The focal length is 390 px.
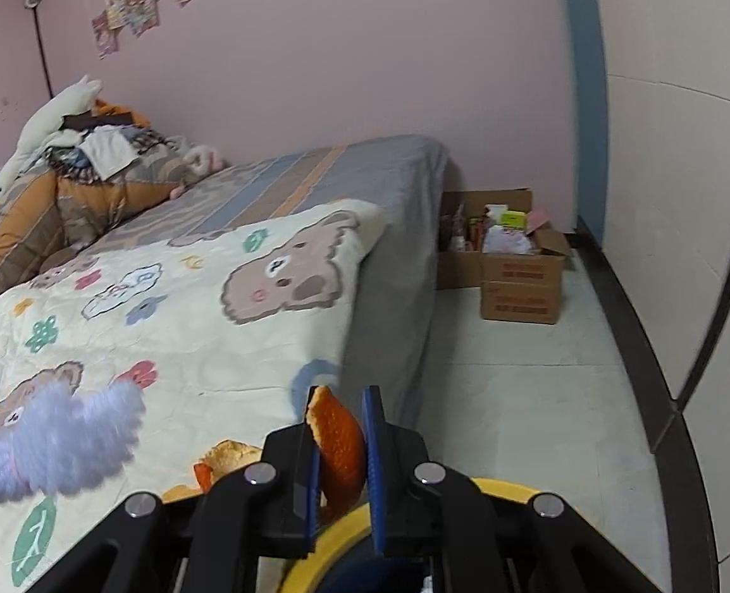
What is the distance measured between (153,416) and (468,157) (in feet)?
5.19

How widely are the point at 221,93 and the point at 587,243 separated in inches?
71.41

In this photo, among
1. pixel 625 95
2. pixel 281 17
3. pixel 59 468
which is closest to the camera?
pixel 59 468

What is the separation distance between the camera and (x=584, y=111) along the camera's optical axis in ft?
4.01

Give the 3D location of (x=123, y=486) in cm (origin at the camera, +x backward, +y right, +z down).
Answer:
(-27.6, -22.0, 17.6)

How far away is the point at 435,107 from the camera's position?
1490 millimetres

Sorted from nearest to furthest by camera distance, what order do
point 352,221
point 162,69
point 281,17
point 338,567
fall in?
point 338,567 < point 352,221 < point 281,17 < point 162,69

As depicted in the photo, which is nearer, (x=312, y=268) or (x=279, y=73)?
(x=312, y=268)

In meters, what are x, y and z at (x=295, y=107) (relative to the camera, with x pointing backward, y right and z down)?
(-1.611, -0.308, -0.869)

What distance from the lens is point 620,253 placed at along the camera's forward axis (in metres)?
1.06

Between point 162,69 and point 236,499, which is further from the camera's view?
point 162,69

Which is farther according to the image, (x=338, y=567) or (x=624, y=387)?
(x=624, y=387)

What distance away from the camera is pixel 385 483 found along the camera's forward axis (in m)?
0.08

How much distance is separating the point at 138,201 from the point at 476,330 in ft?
4.62

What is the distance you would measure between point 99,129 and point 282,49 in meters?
0.89

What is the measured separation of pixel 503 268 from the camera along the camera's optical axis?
4.005ft

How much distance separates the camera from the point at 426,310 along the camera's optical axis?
0.90m

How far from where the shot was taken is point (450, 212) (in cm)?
162.4

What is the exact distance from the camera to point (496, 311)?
1.31 metres

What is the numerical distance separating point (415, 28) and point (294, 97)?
63.0 centimetres

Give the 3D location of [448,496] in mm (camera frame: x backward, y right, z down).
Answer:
(-73, 18, 42)

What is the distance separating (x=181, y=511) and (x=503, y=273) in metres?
1.27

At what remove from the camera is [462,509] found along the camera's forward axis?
0.224 feet
